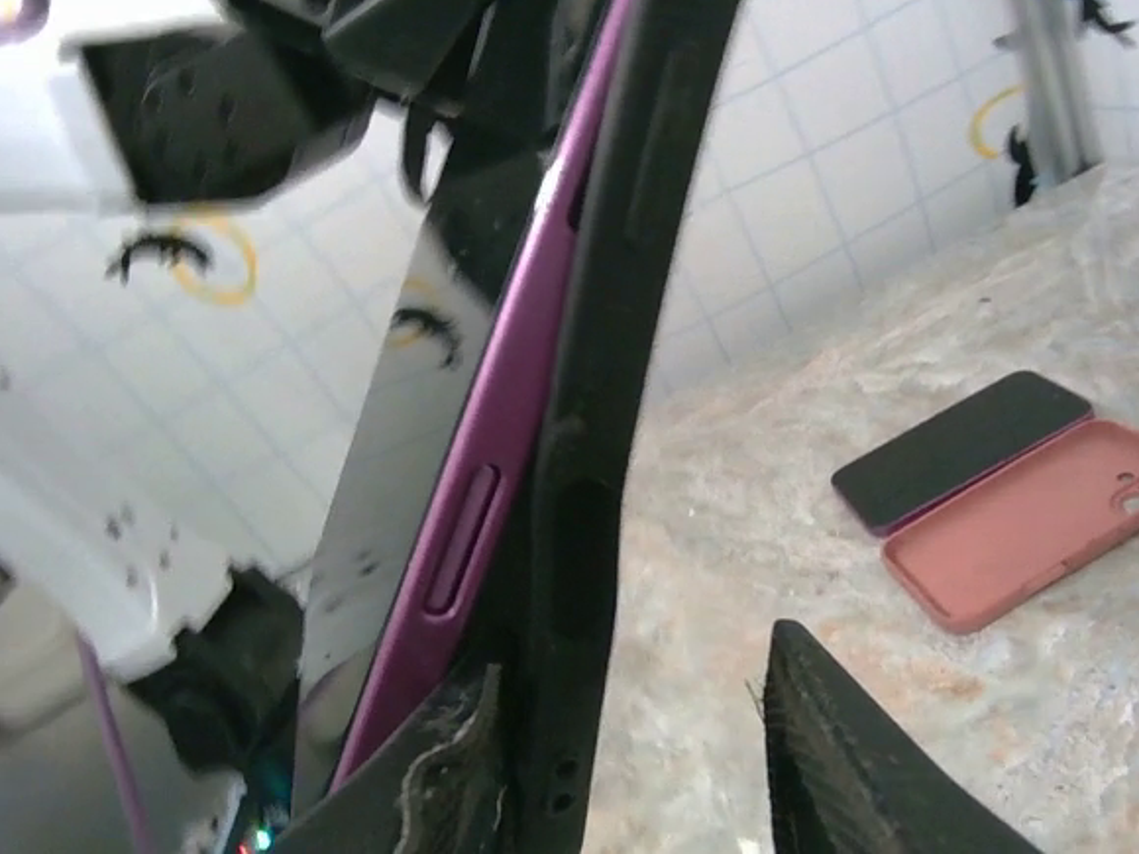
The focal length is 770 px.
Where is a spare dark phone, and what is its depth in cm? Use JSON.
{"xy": [965, 446], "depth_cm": 45.7}
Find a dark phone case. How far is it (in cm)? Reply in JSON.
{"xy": [617, 305], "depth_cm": 6.7}
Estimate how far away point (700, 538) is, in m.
0.52
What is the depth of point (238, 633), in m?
0.42
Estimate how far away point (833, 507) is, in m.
0.48
